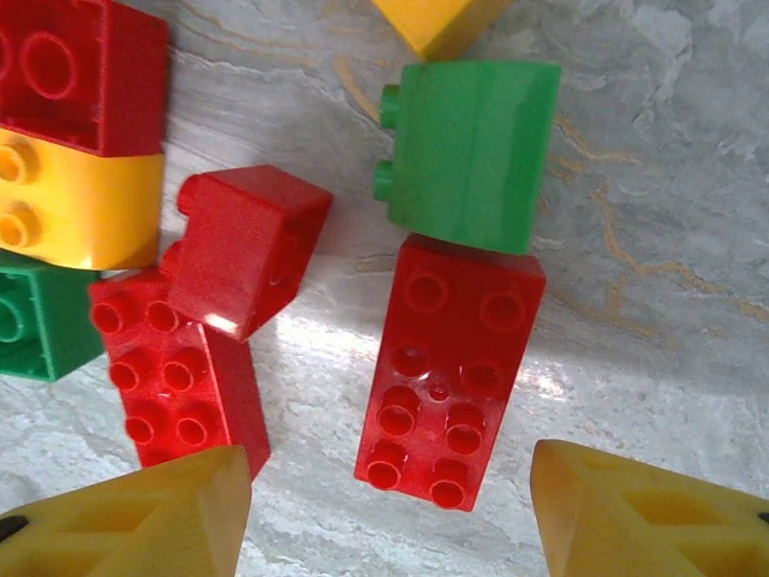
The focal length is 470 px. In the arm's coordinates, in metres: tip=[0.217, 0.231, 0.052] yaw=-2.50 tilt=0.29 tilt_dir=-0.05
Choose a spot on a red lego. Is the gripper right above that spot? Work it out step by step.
Red lego: at (463, 303)
Where the gripper would land: (406, 421)
Offset right in the image ≈ 0.012 m
Offset up in the image ≈ 0.030 m
Image right, in the arm's axes = (cos(yaw), sin(yaw)) = (cos(-2.50), sin(-2.50)) = (-0.801, -0.598)
Image up, in the arm's axes = (-sin(yaw), cos(yaw)) = (0.598, -0.801)
Move = offset right · image right + offset up · image up = 0.012 · (-0.801, -0.598) + 0.030 · (0.598, -0.801) = (0.008, -0.031) m
New position = tip + move = (0.217, 0.231) + (0.008, -0.031) = (0.225, 0.200) m
Length of the move = √(0.008² + (-0.031)²) = 0.032 m
Lined up (within 0.02 m)? 0.032 ≥ 0.02, so no
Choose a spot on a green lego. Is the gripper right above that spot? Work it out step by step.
Green lego: at (460, 180)
Where the gripper would land: (406, 421)
Offset right in the image ≈ 0.012 m
Offset up in the image ≈ 0.056 m
Image right, in the arm's axes = (cos(yaw), sin(yaw)) = (cos(-2.50), sin(-2.50)) = (-0.801, -0.598)
Image up, in the arm's axes = (-sin(yaw), cos(yaw)) = (0.598, -0.801)
Move = offset right · image right + offset up · image up = 0.012 · (-0.801, -0.598) + 0.056 · (0.598, -0.801) = (0.024, -0.052) m
New position = tip + move = (0.217, 0.231) + (0.024, -0.052) = (0.241, 0.179) m
Length of the move = √(0.024² + (-0.052)²) = 0.057 m
Lined up (within 0.02 m)? 0.057 ≥ 0.02, so no
